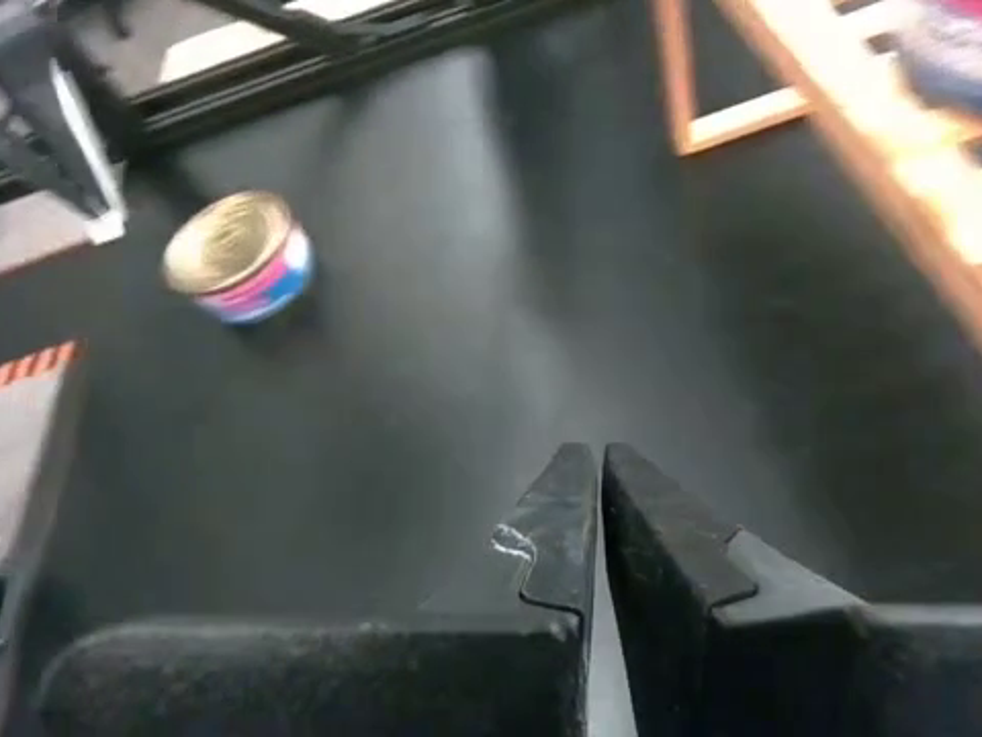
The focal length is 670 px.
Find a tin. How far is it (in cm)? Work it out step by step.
Position in the image: (236, 263)
Edge pixels: (206, 209), (271, 314)
Span in the image = √((271 - 206)² + (314 - 209)²) = 123 px
Real span ≈ 8.8 cm
Distance = focal length × real span / span in the image = 670 × 8.8 / 123 = 47.9 cm
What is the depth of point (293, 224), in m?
0.506
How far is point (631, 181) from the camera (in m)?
0.443
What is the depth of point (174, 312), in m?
0.485
